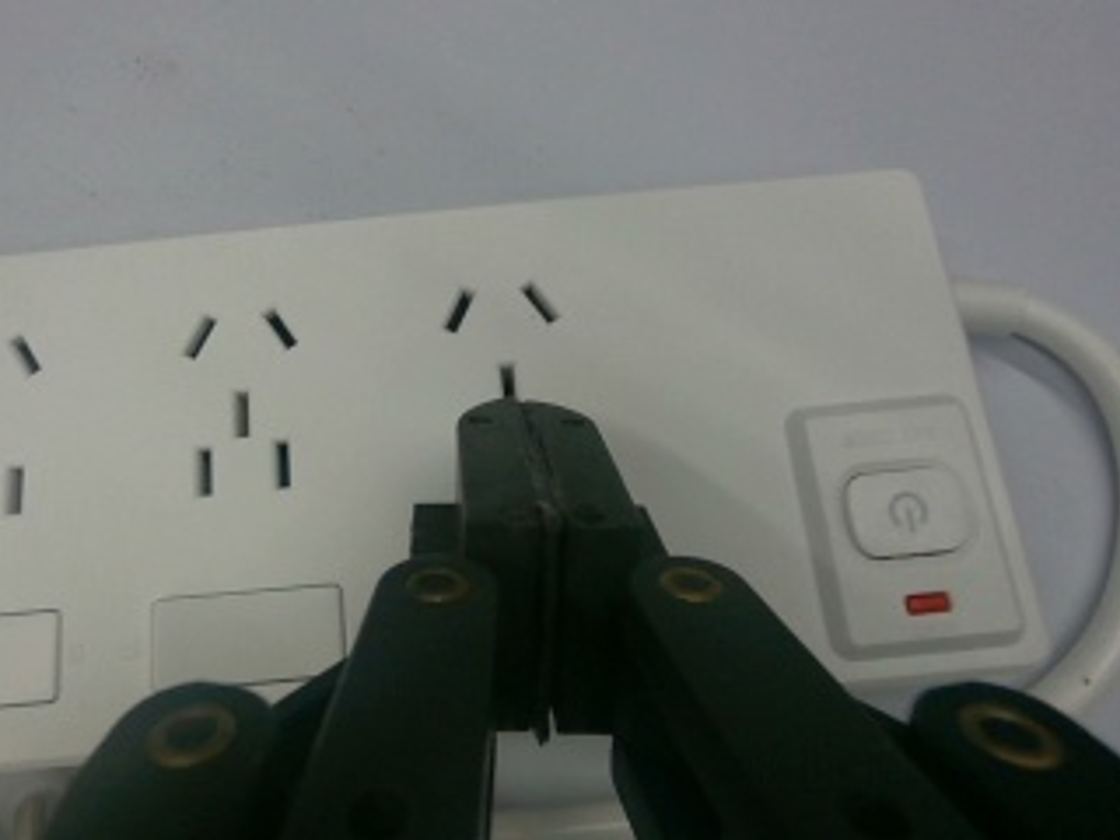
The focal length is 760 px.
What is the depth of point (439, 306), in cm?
13.0
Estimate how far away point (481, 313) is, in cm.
12.9
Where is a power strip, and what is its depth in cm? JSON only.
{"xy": [82, 460], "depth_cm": 12.5}
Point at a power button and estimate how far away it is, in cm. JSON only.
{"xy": [904, 502], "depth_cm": 11.6}
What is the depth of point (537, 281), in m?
0.130
